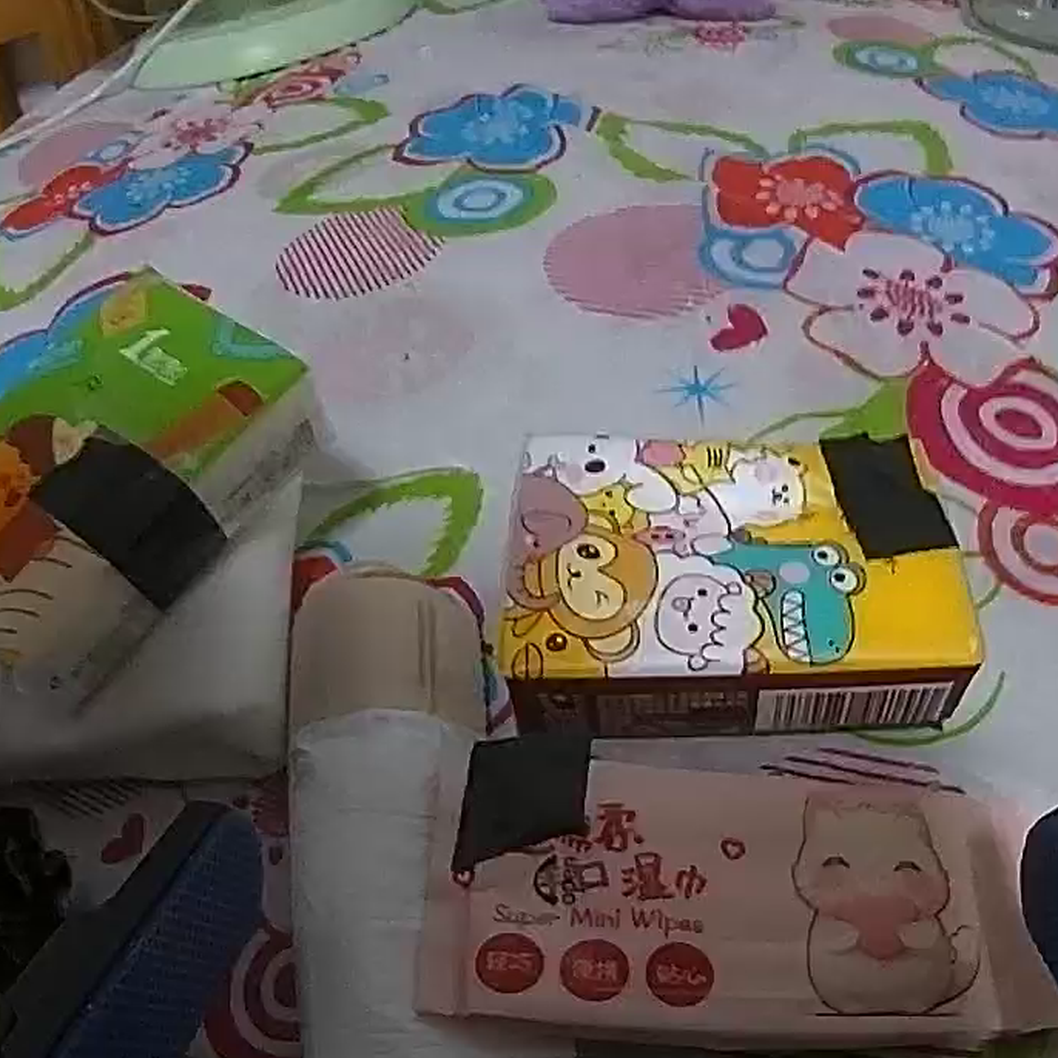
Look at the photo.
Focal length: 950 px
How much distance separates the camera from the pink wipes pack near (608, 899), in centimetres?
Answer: About 11.9 centimetres from the camera.
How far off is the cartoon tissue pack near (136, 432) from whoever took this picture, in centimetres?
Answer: Approximately 14.0 centimetres.
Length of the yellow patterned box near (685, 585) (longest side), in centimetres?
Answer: Best guess, 7.3 centimetres.
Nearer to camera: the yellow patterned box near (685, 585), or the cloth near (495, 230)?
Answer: The yellow patterned box is in front.
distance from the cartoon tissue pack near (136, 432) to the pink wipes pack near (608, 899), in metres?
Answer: Just about 0.104 metres.
